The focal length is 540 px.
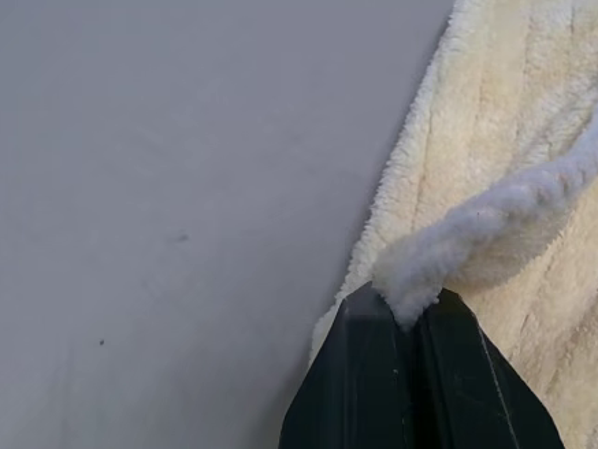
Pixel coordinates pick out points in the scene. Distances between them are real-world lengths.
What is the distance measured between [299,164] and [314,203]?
0.70 inches

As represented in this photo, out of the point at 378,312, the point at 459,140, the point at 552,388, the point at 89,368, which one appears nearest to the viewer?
the point at 378,312

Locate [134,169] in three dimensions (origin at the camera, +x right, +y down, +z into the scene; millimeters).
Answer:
(-63, -21, 214)

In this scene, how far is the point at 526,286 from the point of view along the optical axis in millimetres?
106

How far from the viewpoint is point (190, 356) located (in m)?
0.160

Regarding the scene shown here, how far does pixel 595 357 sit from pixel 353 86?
0.389 ft

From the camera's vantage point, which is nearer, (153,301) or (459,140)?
(459,140)

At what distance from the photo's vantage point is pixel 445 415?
60 millimetres

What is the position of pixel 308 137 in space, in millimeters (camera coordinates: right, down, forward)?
(3, -29, 181)

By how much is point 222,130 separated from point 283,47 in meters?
0.042

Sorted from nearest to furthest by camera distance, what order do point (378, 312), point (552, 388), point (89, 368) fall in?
point (378, 312) < point (552, 388) < point (89, 368)

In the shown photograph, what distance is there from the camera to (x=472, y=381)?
6.4 cm

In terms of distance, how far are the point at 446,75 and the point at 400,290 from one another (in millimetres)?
92

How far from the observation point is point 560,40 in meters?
0.141

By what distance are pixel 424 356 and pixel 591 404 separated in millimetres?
48

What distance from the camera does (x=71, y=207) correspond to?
0.717ft

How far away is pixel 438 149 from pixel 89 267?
13.0 cm

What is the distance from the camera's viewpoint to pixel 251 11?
9.24 inches

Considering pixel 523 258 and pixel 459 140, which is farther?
pixel 459 140

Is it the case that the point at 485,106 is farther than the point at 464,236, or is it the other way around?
the point at 485,106

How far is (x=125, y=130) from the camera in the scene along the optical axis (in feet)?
0.753

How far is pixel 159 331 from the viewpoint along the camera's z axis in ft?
0.555

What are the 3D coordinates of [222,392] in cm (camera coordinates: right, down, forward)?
(-2.1, 4.6, 14.9)
